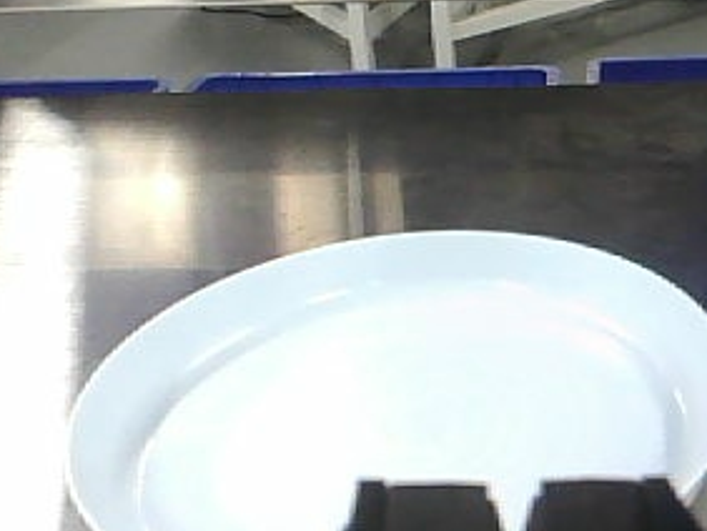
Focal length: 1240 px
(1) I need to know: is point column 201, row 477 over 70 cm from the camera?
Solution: no
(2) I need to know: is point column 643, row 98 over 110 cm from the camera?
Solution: no
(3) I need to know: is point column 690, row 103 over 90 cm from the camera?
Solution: no
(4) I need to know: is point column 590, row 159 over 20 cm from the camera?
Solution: yes
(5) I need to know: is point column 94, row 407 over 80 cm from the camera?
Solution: no
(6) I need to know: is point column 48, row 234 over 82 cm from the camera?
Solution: no
